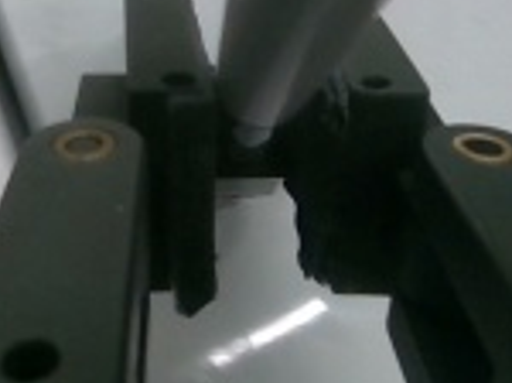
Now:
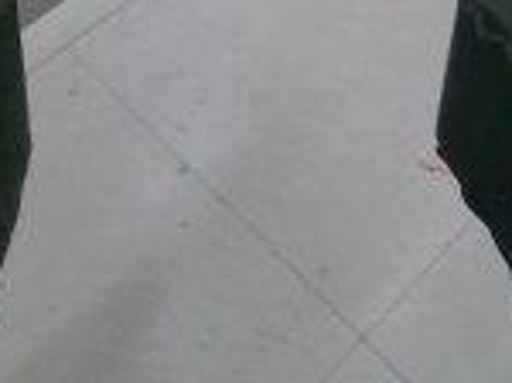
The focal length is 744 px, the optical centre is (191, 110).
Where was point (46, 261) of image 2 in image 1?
out of view
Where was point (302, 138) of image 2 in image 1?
out of view
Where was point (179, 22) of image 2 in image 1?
out of view
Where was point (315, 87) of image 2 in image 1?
out of view
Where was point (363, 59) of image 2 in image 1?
out of view
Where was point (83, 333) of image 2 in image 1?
out of view
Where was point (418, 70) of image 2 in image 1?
out of view
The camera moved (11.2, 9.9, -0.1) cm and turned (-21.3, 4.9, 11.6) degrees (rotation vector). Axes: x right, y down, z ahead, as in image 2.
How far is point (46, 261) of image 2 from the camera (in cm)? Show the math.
In image 1: out of view, so can't triangulate
Estimated depth: about 15.0 cm
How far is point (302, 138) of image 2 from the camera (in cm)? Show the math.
In image 1: out of view, so can't triangulate
Estimated depth: about 16.5 cm
